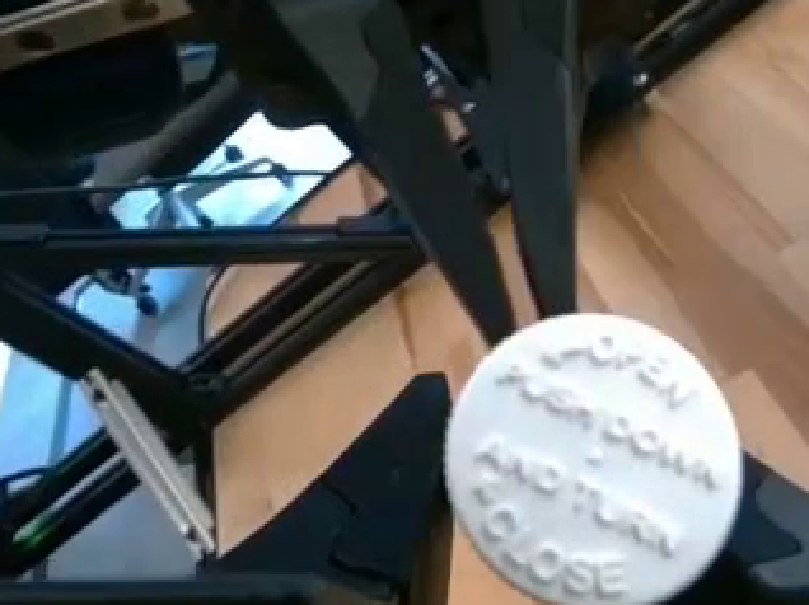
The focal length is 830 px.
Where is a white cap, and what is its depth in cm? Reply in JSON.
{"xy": [591, 433], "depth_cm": 6.7}
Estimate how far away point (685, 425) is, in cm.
6.6
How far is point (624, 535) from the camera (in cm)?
6.4
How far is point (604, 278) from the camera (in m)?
0.487
